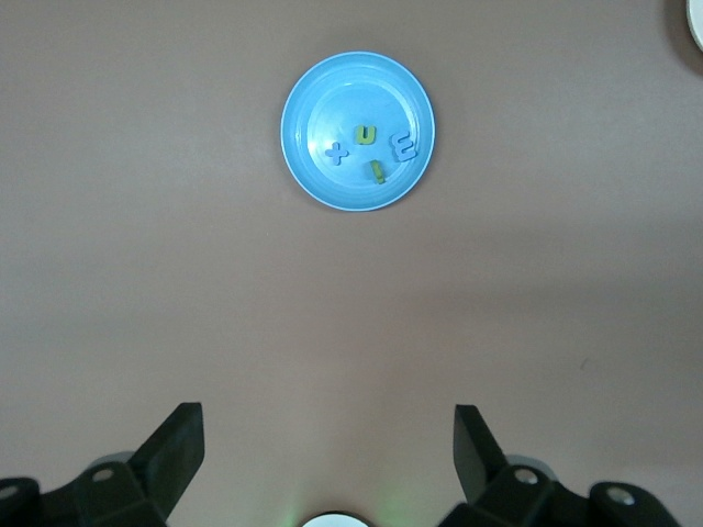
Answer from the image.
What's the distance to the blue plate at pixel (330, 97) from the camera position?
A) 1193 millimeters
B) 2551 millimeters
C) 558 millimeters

C) 558 millimeters

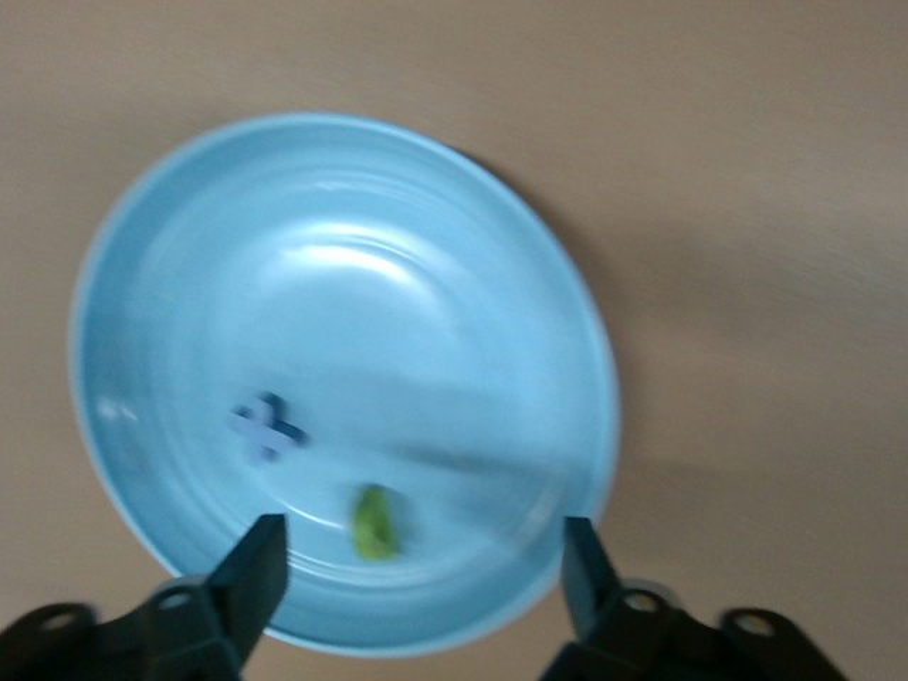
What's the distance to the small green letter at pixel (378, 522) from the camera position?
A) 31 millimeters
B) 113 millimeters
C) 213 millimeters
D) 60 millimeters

C) 213 millimeters

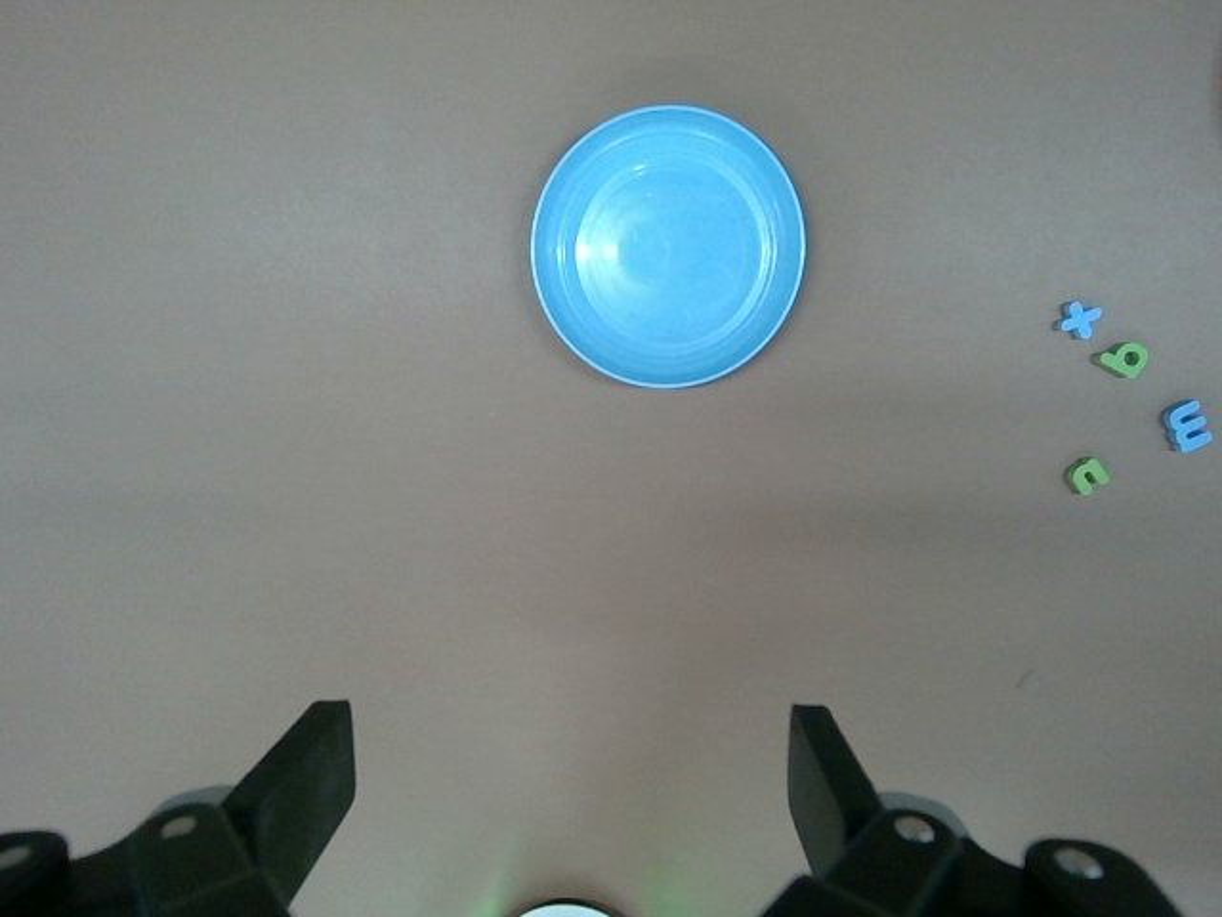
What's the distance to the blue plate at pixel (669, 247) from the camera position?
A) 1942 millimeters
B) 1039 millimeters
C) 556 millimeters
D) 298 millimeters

C) 556 millimeters

